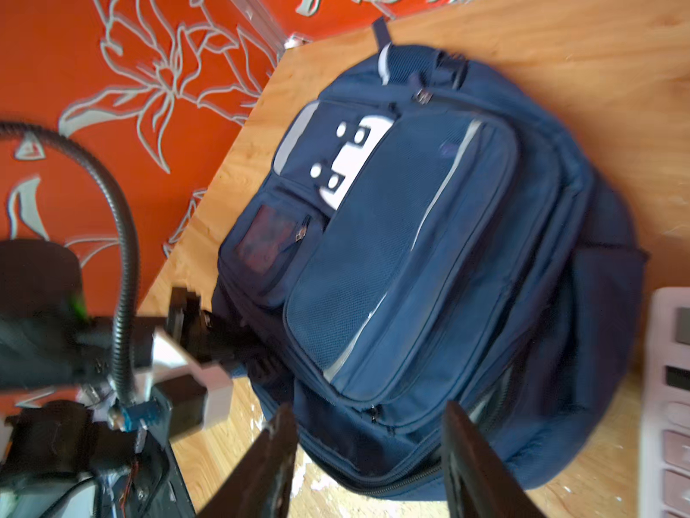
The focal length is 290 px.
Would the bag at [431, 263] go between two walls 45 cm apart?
Yep.
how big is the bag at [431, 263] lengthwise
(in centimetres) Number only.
42.3
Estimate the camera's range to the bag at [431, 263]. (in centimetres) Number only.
19.9
